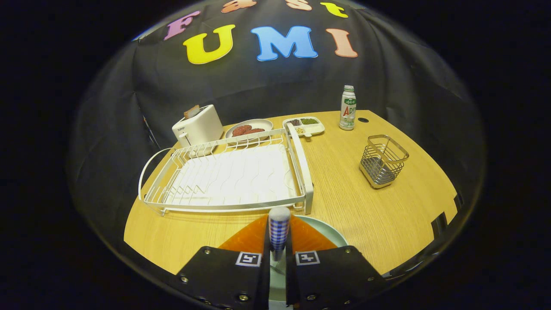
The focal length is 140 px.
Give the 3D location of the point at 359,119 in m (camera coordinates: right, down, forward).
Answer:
(0.368, -0.219, 0.550)

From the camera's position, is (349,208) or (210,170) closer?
(349,208)

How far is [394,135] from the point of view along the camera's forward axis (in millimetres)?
413

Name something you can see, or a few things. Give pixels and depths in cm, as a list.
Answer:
- worktop (344, 189): 27.3 cm
- spoon (278, 230): 8.4 cm
- divided tray (307, 125): 51.1 cm

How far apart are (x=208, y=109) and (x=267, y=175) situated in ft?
1.233

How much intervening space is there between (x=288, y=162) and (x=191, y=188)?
0.278m

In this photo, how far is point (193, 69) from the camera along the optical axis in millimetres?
489

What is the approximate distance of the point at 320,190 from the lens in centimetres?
28.0

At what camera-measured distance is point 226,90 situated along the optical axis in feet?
2.016

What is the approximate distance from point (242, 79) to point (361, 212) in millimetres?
778

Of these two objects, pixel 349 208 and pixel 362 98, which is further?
pixel 362 98

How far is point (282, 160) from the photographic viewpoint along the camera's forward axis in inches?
14.72

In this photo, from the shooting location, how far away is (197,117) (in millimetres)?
390

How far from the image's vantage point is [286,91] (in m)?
0.675

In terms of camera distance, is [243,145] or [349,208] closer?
[349,208]

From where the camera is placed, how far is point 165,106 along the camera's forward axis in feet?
1.884

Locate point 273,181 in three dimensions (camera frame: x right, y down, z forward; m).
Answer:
(-0.012, 0.054, 0.320)

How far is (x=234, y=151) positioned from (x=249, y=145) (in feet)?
0.187
